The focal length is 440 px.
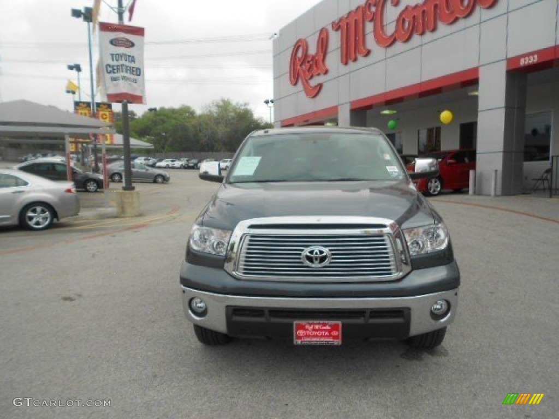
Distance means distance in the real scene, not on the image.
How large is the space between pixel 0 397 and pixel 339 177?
304cm

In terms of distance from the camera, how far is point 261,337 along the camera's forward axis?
2902 mm

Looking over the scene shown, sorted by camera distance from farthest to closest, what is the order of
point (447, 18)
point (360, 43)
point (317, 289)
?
1. point (360, 43)
2. point (447, 18)
3. point (317, 289)

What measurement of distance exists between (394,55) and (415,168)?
1423cm

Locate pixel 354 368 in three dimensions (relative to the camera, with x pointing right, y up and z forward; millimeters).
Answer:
(540, -1144, 3186)

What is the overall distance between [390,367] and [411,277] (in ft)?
2.61

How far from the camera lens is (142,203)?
53.1ft

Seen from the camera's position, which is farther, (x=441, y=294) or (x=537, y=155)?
(x=537, y=155)

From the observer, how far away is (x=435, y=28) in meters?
15.5

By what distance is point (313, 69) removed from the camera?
75.5 ft

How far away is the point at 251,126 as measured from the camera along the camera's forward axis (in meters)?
74.8

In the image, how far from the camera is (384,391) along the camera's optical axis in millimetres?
2887

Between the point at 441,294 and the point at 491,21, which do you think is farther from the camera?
the point at 491,21

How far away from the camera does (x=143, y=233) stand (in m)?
9.11

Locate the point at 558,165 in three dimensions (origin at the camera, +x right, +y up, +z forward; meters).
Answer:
(9.49, 1.49, 15.06)

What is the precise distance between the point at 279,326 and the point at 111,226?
28.2 ft

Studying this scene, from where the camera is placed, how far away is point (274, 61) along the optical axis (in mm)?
27422

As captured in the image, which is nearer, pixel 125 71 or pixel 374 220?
pixel 374 220

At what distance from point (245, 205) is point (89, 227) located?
8.37 metres

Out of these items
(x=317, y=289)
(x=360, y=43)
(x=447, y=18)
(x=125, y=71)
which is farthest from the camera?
(x=360, y=43)

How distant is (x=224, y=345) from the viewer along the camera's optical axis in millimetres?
3527

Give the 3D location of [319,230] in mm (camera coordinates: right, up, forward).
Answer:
(256, -134, 2822)

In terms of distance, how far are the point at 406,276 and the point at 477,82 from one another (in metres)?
14.2
